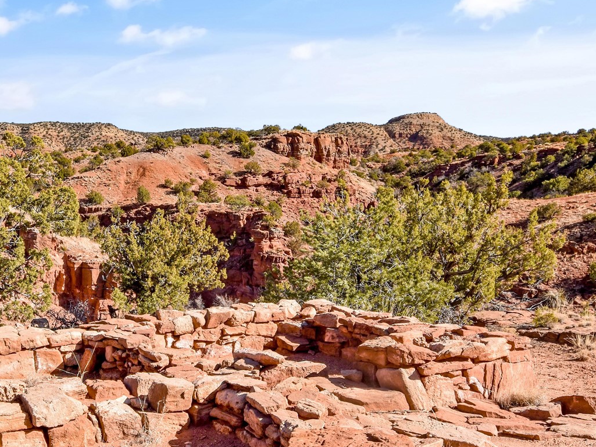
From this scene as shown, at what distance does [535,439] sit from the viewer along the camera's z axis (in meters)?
7.29

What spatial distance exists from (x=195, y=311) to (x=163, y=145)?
138 ft

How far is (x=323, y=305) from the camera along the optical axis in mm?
12643

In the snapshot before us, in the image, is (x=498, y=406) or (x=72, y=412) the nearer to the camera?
(x=72, y=412)

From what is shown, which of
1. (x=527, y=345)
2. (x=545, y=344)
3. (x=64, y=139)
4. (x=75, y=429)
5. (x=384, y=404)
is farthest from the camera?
(x=64, y=139)

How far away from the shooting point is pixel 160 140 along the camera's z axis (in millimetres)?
52240

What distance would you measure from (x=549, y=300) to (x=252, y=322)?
14429 millimetres

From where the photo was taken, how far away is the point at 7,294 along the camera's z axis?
472 inches

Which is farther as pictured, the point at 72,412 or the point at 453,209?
the point at 453,209

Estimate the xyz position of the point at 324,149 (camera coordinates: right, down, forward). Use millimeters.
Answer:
(2203, -7353, 62327)

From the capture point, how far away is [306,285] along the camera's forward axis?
15419 mm

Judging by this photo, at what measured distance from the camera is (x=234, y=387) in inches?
281

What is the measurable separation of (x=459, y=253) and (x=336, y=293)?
365 centimetres

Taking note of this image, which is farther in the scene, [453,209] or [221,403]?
[453,209]

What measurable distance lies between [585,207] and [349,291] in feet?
67.1

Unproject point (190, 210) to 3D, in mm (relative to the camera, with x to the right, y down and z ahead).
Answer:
(-5931, -697, 30956)

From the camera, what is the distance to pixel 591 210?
29960 mm

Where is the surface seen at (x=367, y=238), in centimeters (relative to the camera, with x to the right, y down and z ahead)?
(166, 45, 1545)

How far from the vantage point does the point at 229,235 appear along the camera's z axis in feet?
114

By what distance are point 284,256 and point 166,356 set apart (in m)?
23.5

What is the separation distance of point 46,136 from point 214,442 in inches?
2524

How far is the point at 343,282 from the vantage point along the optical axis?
14.7 m

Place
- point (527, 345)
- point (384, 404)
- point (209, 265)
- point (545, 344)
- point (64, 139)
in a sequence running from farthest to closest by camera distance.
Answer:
1. point (64, 139)
2. point (209, 265)
3. point (545, 344)
4. point (527, 345)
5. point (384, 404)
